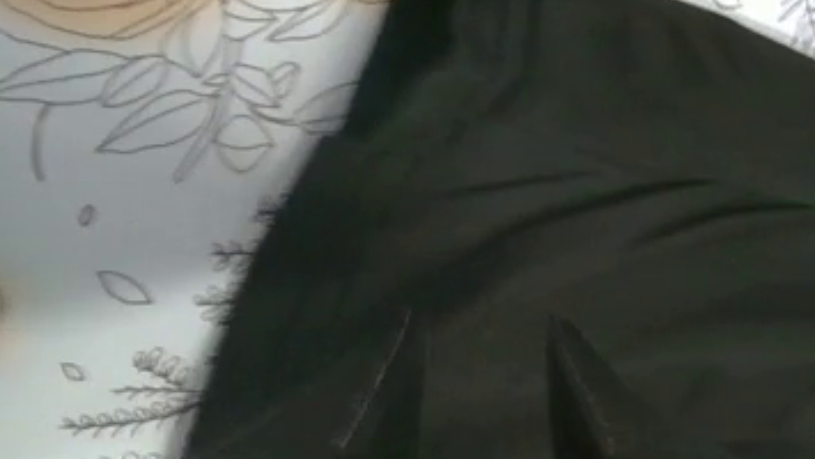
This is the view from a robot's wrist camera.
Which direction, right or left, would a camera pan that heads toward the black fabric at <793, 258>?
a. right b. left
a
Which side of the black fabric at <793, 258> do I nudge, right or left, so it ends up closer to the middle of the image?
a. left b. right
b
